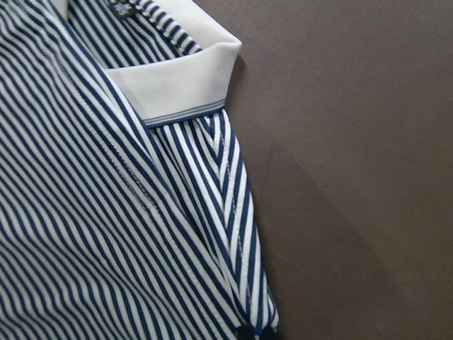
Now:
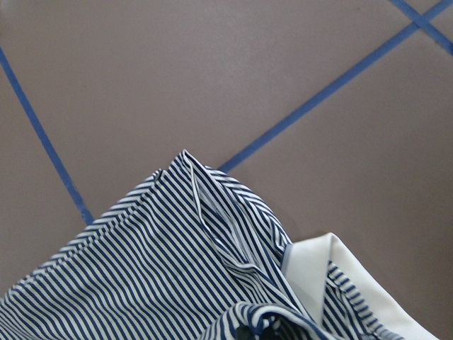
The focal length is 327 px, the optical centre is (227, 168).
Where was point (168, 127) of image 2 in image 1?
out of view
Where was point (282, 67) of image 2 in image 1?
out of view
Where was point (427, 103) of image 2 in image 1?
out of view
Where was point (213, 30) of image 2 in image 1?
out of view
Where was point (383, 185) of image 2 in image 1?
out of view
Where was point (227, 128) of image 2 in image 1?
out of view
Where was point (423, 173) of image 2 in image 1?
out of view
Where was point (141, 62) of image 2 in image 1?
out of view
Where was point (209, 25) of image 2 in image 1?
out of view
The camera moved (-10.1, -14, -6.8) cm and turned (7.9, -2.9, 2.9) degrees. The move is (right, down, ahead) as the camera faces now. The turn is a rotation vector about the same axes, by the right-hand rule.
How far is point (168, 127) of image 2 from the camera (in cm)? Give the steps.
Match in image 1: out of view, so can't triangulate
Depth by eye ≈ 35.5 cm
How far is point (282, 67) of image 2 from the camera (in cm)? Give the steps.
Match in image 1: out of view, so can't triangulate
Depth by eye ≈ 34.4 cm
